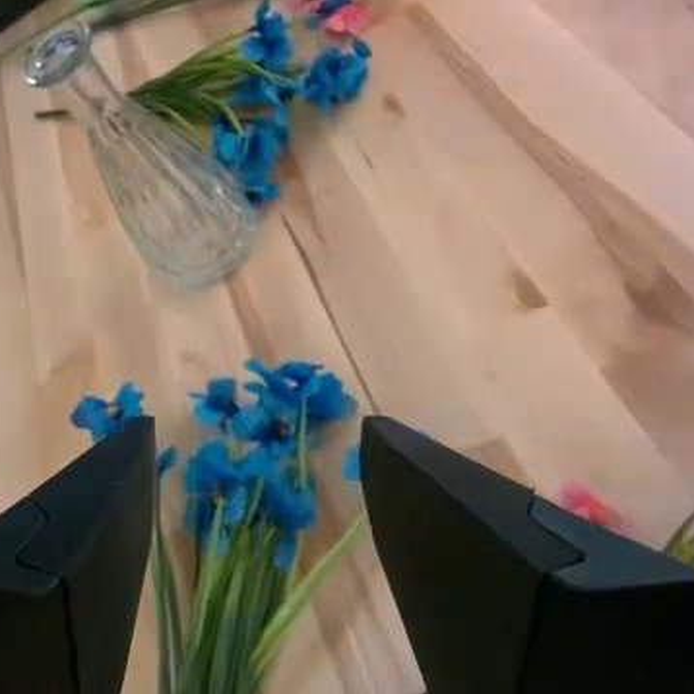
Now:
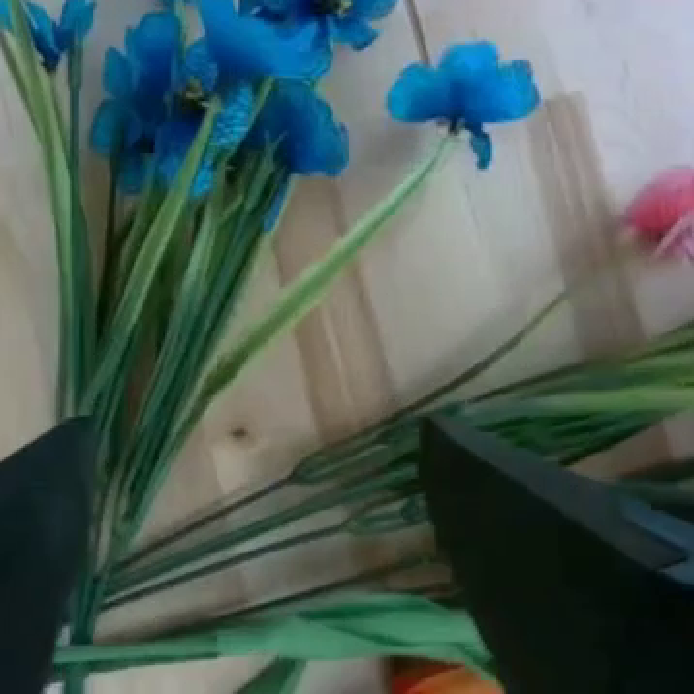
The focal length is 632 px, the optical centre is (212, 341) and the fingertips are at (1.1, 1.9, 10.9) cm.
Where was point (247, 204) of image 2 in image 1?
[262, 555]
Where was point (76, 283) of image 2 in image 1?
[169, 629]
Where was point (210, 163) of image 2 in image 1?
[225, 535]
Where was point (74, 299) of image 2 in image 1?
[169, 639]
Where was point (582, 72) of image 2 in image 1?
[499, 423]
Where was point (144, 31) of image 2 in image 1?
[202, 458]
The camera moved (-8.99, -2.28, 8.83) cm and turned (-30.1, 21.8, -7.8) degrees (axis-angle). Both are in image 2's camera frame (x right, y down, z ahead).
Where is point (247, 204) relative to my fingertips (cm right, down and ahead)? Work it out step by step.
In image 1: (262, 555)
Lens distortion: small
Corrected for the turn = (262, 555) rotated by (30.1, -21.8, 7.8) degrees = (6, 200)
Shift in x = 6 - 247 = -241 px
Pixels from centre = 6 - 212 = -206 px
Depth = (focal length * move right - pixels from centre * move ahead) / shift = (632 * (-8.99) - (-206) * 8.83) / (-241) = (-5681.68 - (-1818.98)) / (-241) = -3862.7 / (-241) = 16.0 cm
Right of the camera = (x - centre x) * depth / focal length = (247 - 212) * 16.0 / 632 = 0.9 cm
Down from the camera = (y - centre y) * depth / focal length = (204 - 341) * 16.0 / 632 = -3.5 cm
Offset = (right, down, depth) - fingertips = (0.9, -3.5, 16.0) - (1.1, 1.9, 10.9) = (-0.2, -5.4, 5.1) cm
Is that point where the fingertips would close? no
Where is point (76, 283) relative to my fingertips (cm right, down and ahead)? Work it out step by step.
In image 1: (169, 629)
Lens distortion: small
Corrected for the turn = (169, 629) rotated by (30.1, -21.8, 7.8) degrees = (-99, 261)
Shift in x = -99 - 76 = -175 px
Pixels from centre = -99 - 212 = -311 px
Depth = (focal length * move right - pixels from centre * move ahead) / shift = (632 * (-8.99) - (-311) * 8.83) / (-175) = (-5681.68 - (-2746.13)) / (-175) = -2935.55 / (-175) = 16.8 cm
Right of the camera = (x - centre x) * depth / focal length = (76 - 212) * 16.8 / 632 = -3.6 cm
Down from the camera = (y - centre y) * depth / focal length = (283 - 341) * 16.8 / 632 = -1.5 cm
Offset = (right, down, depth) - fingertips = (-3.6, -1.5, 16.8) - (1.1, 1.9, 10.9) = (-4.7, -3.4, 5.9) cm
Is that point where the fingertips would close? no
